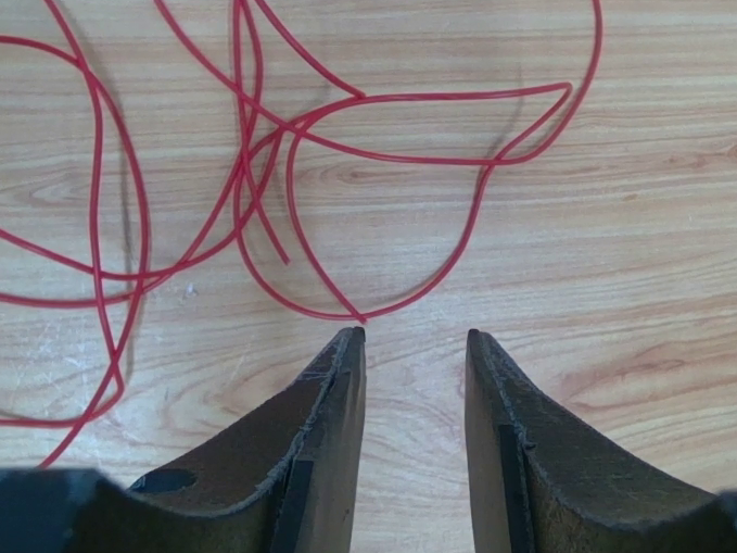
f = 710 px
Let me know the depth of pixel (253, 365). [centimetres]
about 22.7 centimeters
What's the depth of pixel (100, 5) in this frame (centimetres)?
about 20.4 centimeters
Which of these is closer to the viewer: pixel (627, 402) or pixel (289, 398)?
pixel (289, 398)
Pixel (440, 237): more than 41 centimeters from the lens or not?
no
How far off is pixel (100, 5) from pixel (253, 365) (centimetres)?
about 11.5 centimeters
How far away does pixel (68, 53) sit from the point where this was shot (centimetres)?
about 20.5 centimeters
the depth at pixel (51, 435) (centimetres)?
about 21.9 centimeters
